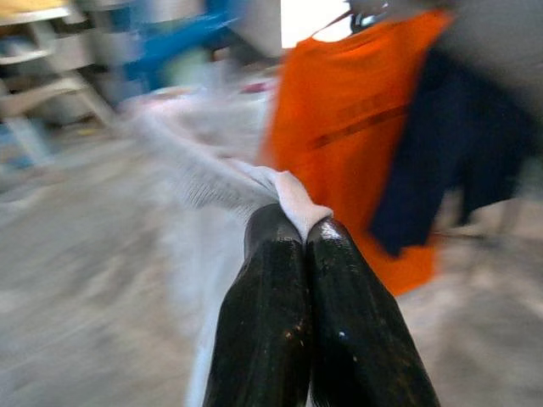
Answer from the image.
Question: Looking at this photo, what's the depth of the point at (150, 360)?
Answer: 88.3 cm.

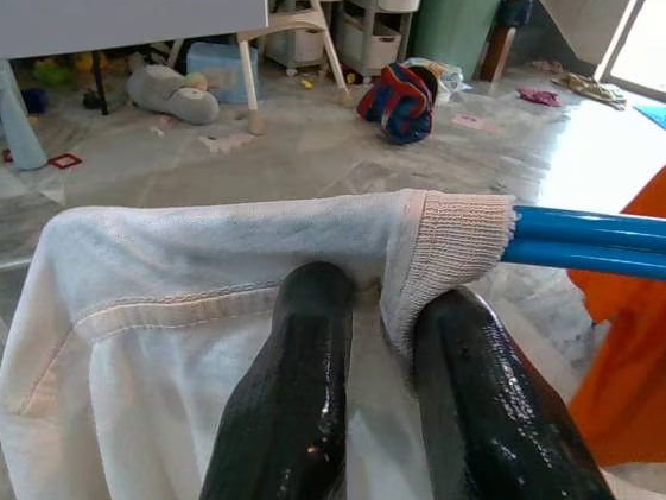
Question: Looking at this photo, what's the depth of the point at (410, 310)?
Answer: 8.3 cm.

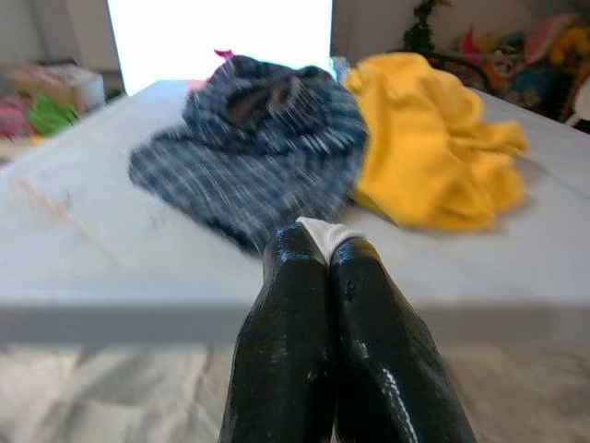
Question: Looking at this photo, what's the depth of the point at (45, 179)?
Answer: 37.7 cm.

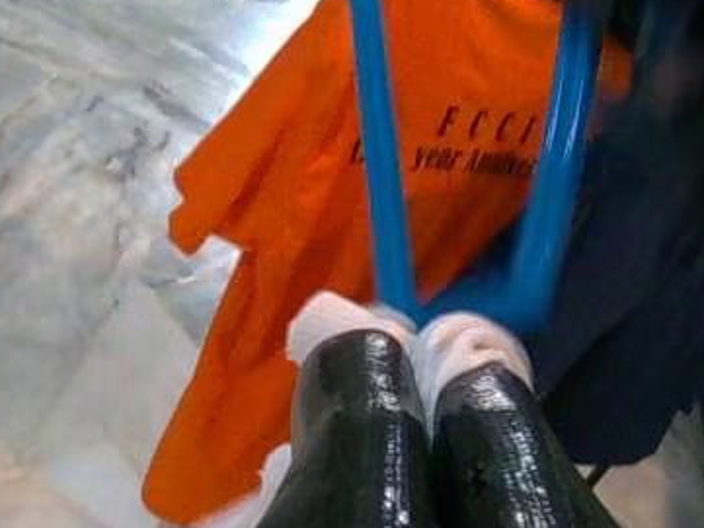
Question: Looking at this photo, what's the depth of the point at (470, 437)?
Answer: 7.2 cm.

